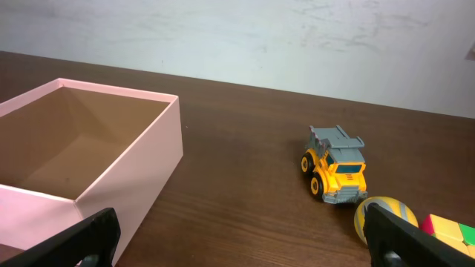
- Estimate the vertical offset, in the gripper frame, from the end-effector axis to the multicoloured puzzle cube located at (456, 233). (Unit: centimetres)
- Down 11.2 cm
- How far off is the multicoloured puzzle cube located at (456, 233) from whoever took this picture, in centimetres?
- ~22.8 cm
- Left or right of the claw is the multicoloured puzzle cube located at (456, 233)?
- Right
